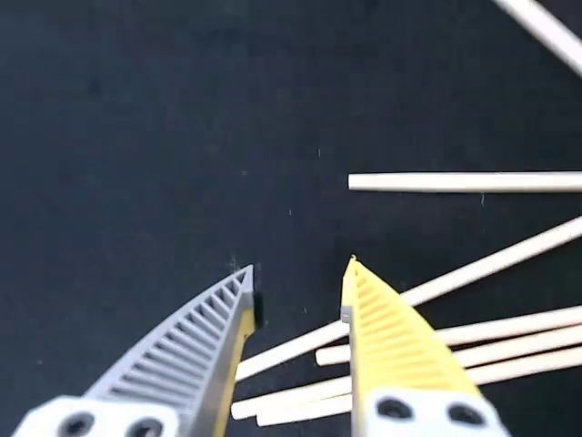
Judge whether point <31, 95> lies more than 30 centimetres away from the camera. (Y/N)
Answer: N
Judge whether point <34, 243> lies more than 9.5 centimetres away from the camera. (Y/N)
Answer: Y
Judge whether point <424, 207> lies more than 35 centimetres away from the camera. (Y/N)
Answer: N
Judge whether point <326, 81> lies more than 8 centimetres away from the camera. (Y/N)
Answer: Y
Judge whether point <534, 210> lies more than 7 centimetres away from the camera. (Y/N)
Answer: Y
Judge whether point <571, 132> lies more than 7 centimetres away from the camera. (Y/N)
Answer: Y
